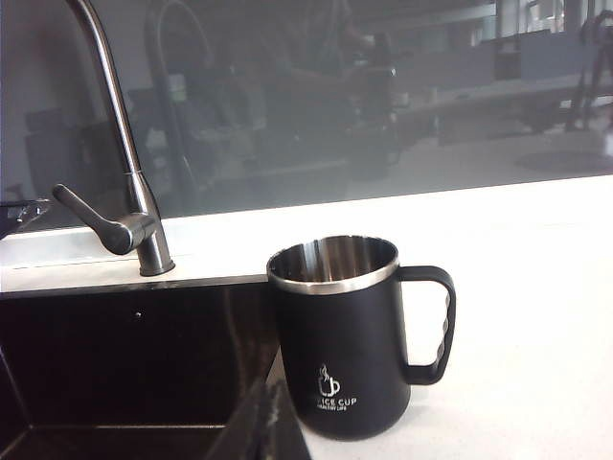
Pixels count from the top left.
Query: what's the real distance the surface at 309,169 to the mug near 346,335
Result: ~0.401 m
Query: From where this photo was taken, how far away is the surface at 228,298?
Result: ~0.521 m
Query: the camera and the mug near 346,335 less than 0.1 m apart? Reply YES or NO.
Result: NO
Query: Quick one: the surface at 433,160 nearer the lens than the surface at 49,223? Reply YES or NO.
Result: YES
Query: Estimate depth: the surface at 309,169.
Result: ~0.619 m
Query: Which is farther out, the surface at 584,289 or the surface at 24,149?
Result: the surface at 24,149
